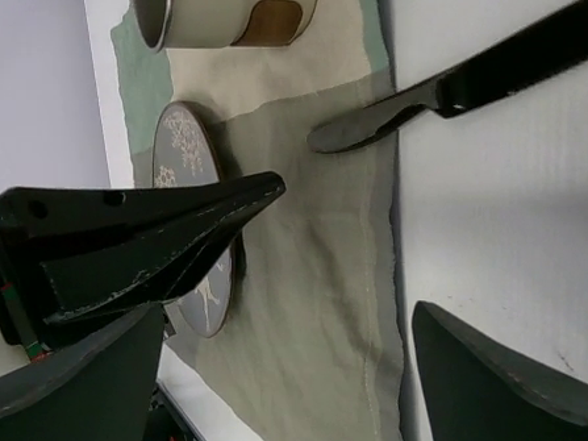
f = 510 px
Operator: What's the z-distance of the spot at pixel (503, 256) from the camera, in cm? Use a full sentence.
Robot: The z-distance from the camera to the spot at pixel (503, 256) is 19.6 centimeters.
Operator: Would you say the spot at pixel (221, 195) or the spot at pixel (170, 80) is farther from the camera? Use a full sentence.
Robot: As for the spot at pixel (221, 195) and the spot at pixel (170, 80), the farther away is the spot at pixel (170, 80).
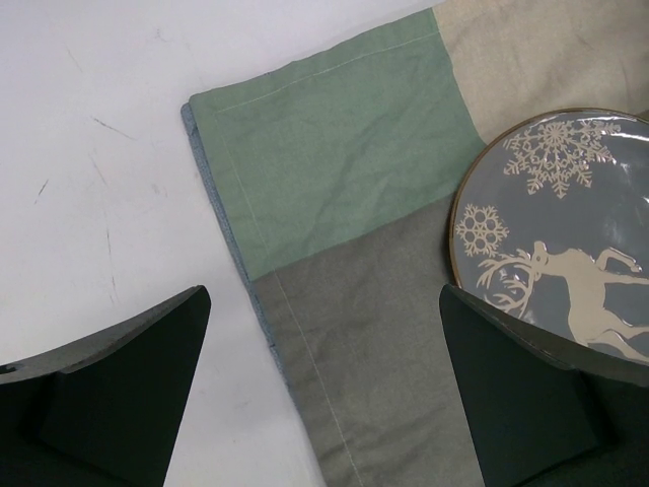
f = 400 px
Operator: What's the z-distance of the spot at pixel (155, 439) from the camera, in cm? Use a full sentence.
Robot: The z-distance from the camera to the spot at pixel (155, 439) is 10.5 centimeters.
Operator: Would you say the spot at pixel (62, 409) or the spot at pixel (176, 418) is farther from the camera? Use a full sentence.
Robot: As for the spot at pixel (62, 409) and the spot at pixel (176, 418), the farther away is the spot at pixel (176, 418).
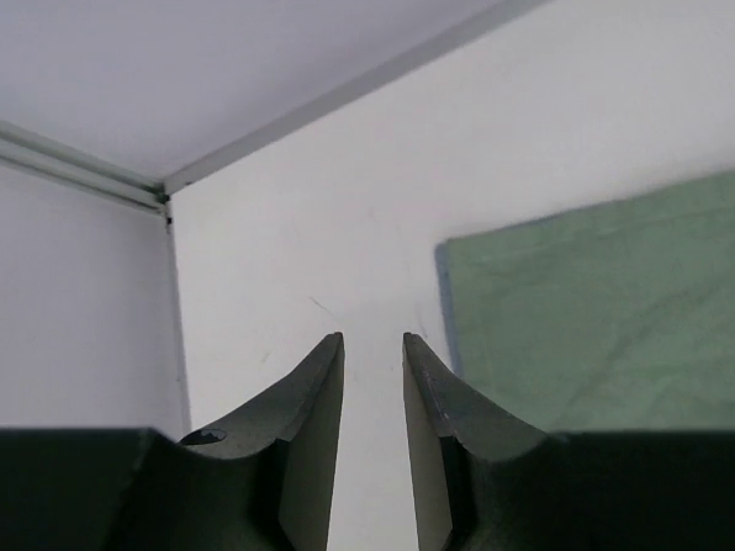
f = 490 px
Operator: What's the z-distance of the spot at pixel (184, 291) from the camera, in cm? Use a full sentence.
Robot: The z-distance from the camera to the spot at pixel (184, 291) is 52.0 centimeters.
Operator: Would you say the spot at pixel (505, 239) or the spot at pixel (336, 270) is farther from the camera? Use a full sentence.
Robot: As for the spot at pixel (505, 239) and the spot at pixel (336, 270), the farther away is the spot at pixel (336, 270).
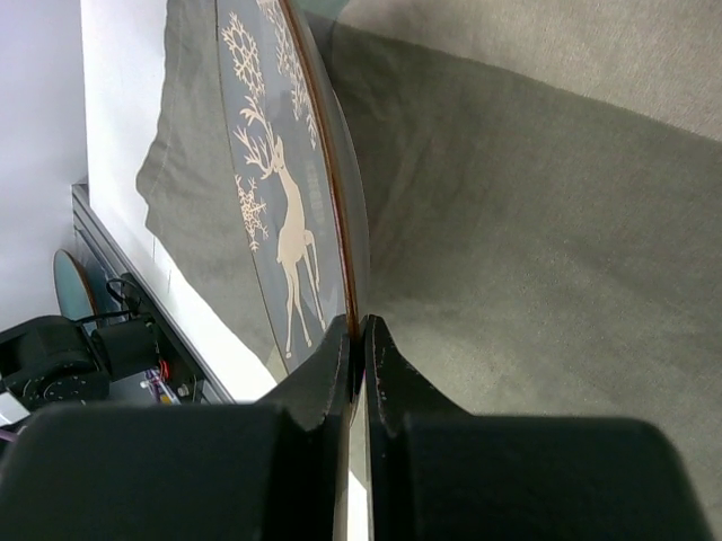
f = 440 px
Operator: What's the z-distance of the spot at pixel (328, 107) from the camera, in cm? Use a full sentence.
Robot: The z-distance from the camera to the spot at pixel (328, 107) is 11.5 centimeters.
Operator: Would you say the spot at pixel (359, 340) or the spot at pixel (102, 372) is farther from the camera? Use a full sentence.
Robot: As for the spot at pixel (359, 340) and the spot at pixel (102, 372), the farther away is the spot at pixel (102, 372).
